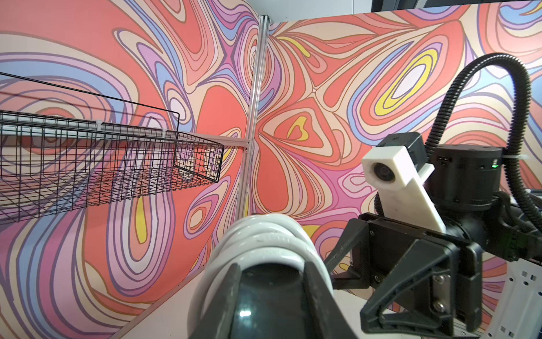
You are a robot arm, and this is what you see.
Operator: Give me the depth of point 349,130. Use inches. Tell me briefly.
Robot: Roughly 28.8 inches.
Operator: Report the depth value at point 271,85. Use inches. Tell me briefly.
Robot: About 33.2 inches from the camera.
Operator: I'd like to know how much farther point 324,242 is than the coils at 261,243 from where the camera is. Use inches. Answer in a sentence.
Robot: My estimate is 27.7 inches.
